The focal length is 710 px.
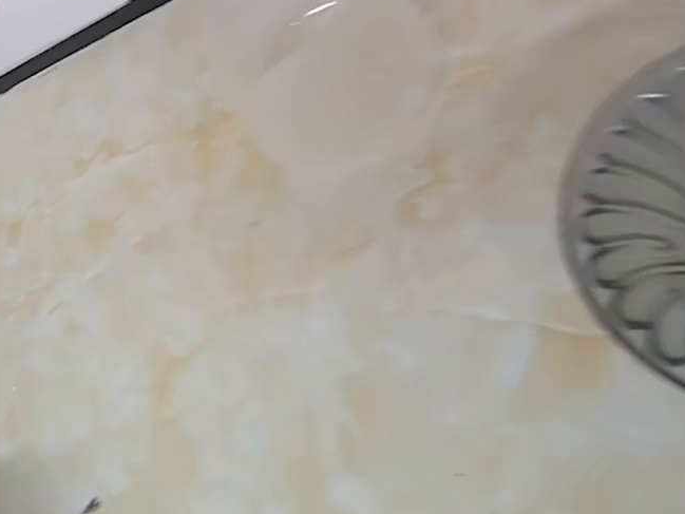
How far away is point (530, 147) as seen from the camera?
0.344 meters

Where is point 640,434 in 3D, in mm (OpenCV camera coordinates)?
(104, 60, 295)

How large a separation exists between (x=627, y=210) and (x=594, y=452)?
0.305ft

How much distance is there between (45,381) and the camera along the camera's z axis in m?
0.395

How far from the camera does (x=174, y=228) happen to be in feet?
1.305

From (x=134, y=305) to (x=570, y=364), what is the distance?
221 mm

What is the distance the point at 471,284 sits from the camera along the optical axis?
1.091 feet

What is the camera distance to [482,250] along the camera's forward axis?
336mm

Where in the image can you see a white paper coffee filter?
(317,18)

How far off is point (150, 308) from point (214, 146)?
0.315 ft

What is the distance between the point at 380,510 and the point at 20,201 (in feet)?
0.988

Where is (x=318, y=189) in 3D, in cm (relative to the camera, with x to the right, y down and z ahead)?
(-1.6, -3.4, 37.4)

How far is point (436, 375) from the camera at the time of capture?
325mm

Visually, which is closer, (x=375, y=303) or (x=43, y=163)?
(x=375, y=303)

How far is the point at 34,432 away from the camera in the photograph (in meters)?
0.386

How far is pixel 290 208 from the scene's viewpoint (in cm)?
37.6
